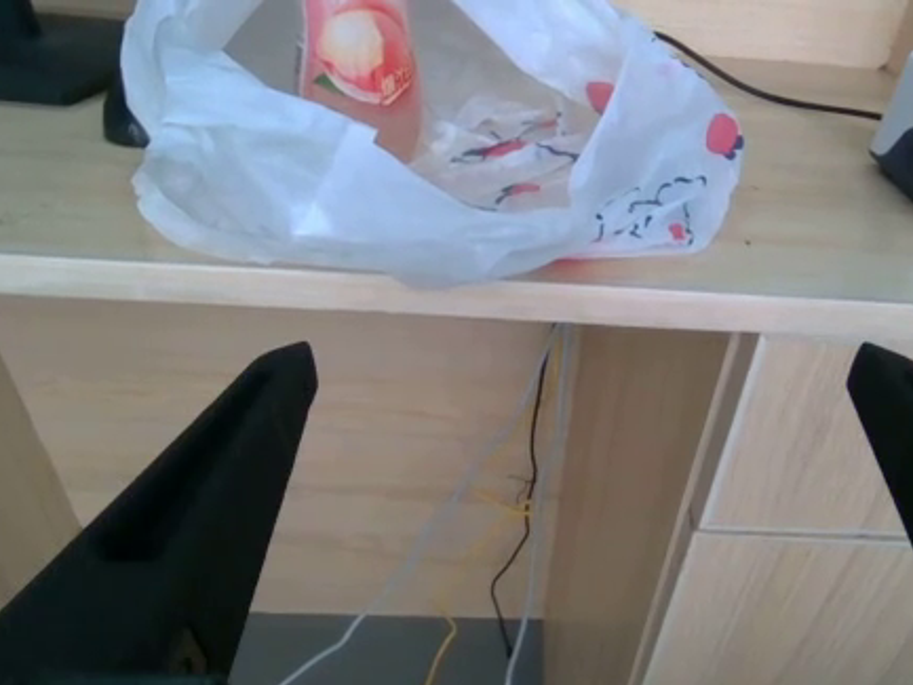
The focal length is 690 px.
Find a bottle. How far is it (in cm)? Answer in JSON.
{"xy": [357, 76], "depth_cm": 35.0}
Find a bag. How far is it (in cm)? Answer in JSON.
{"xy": [572, 188], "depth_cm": 32.5}
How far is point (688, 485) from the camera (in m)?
0.396
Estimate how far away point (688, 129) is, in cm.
34.8
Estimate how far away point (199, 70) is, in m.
0.208
